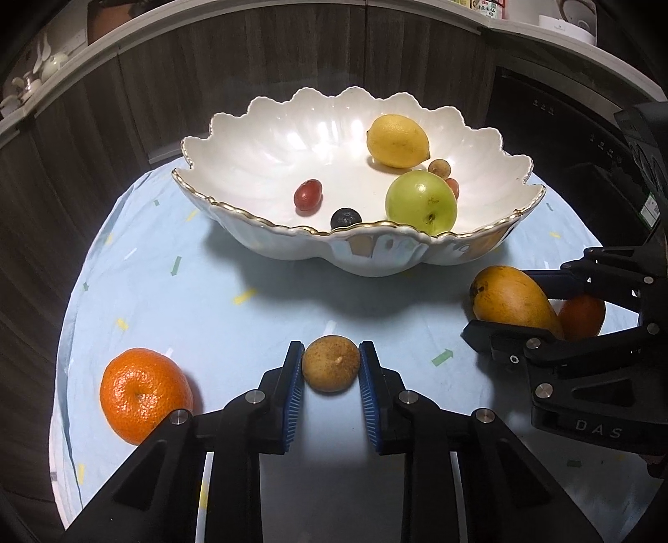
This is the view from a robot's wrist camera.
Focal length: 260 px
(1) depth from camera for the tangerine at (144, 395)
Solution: 7.7 cm.
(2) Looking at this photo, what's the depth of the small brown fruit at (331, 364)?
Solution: 10.2 cm.
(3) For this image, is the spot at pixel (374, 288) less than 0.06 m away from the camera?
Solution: No.
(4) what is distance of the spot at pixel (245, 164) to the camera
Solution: 20.7 cm.
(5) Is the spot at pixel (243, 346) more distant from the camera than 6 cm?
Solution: Yes.
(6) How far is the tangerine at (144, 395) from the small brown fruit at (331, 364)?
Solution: 8.1 cm.
